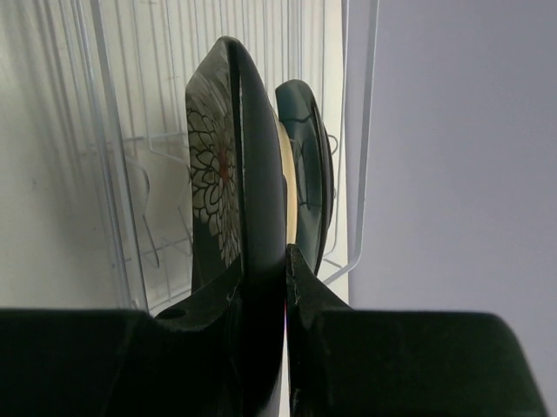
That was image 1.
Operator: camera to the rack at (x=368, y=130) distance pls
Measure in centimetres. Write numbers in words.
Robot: Fifty-four centimetres
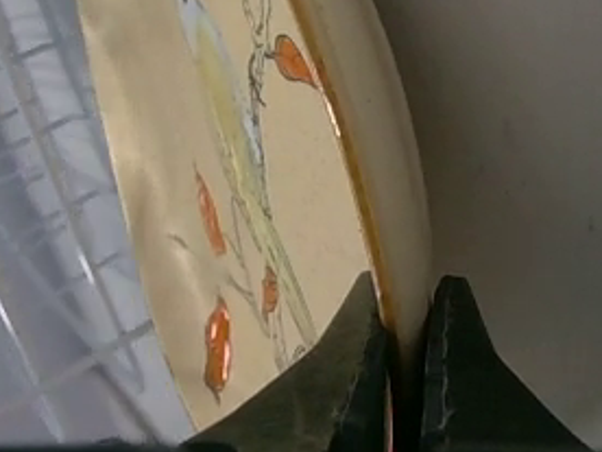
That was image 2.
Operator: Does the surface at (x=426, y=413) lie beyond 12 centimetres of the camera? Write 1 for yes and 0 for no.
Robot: 0
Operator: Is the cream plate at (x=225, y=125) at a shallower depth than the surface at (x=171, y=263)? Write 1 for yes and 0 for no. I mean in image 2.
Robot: 1
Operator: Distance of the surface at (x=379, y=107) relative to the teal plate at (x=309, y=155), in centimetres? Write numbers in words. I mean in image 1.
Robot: Thirty-two centimetres
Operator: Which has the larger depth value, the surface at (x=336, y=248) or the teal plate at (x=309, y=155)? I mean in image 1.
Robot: The surface at (x=336, y=248)
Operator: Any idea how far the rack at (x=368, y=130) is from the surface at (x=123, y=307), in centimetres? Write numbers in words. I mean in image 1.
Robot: Forty-two centimetres
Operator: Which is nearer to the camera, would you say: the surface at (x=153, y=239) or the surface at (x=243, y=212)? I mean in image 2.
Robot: The surface at (x=243, y=212)
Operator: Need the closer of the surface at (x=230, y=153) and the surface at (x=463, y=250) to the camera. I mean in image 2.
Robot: The surface at (x=463, y=250)
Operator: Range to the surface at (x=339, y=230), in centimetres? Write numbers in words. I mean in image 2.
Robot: Sixteen centimetres
